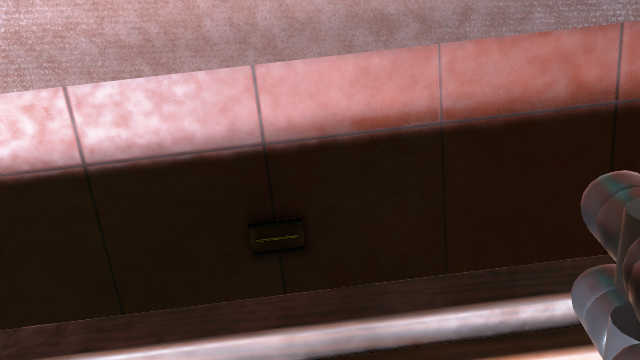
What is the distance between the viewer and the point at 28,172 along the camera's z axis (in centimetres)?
139.6

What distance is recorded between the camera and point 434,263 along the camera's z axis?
1551 mm

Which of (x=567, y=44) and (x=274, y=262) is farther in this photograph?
(x=274, y=262)

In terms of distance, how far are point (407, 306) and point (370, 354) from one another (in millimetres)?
72

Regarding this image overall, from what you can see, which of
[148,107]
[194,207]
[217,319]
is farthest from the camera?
[194,207]

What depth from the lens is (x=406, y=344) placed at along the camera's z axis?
2.222ft

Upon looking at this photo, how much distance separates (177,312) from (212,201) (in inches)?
29.19

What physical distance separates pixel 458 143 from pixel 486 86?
157 mm

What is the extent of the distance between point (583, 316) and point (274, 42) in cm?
125.4

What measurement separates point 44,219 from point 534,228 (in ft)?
4.244

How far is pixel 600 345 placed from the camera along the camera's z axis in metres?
0.116

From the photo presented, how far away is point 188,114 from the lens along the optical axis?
137.3 centimetres

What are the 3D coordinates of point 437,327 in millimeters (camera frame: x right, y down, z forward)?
(140, 176, 672)

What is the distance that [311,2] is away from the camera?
1294 mm

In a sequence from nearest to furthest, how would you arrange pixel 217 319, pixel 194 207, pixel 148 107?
pixel 217 319
pixel 148 107
pixel 194 207

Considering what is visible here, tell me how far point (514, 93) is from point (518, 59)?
0.275 feet

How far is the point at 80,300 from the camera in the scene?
4.989 ft

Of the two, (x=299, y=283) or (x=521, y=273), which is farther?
(x=299, y=283)

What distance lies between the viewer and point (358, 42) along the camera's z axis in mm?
1330

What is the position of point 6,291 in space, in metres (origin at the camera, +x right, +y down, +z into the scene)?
(-0.835, 0.297, 1.498)

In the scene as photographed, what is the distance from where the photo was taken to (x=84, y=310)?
5.025 ft

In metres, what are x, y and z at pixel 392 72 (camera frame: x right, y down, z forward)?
(0.177, -0.262, 1.371)

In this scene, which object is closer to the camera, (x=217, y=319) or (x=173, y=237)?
(x=217, y=319)
